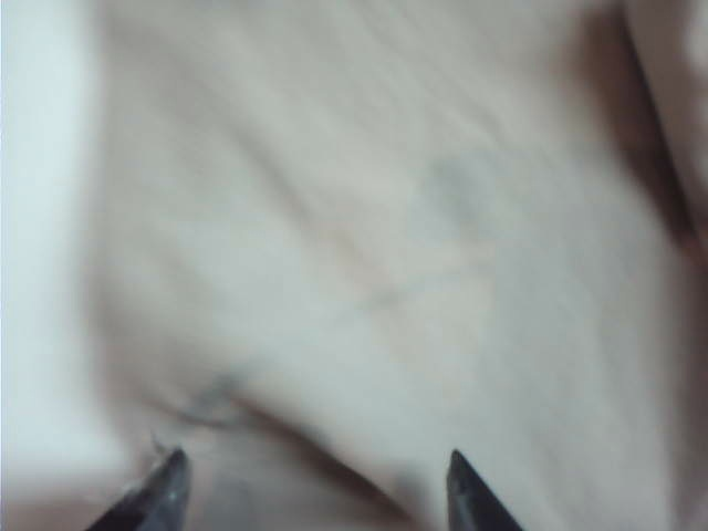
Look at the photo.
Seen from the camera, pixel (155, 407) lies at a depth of 123 millimetres.
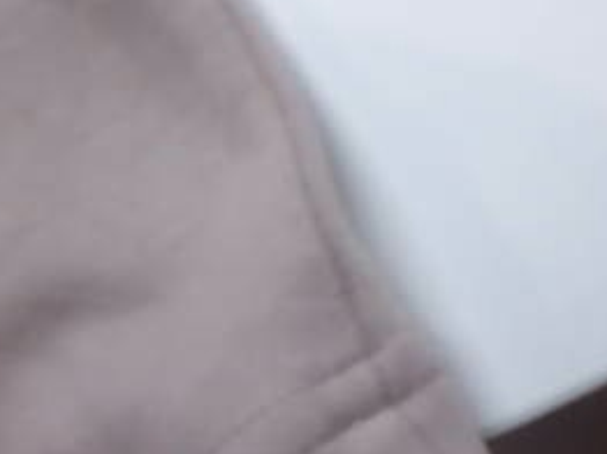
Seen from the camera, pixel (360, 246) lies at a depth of 126 millimetres.
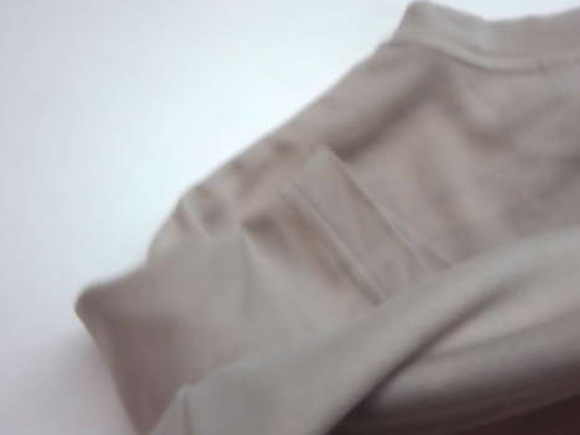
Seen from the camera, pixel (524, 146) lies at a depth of 235 millimetres.
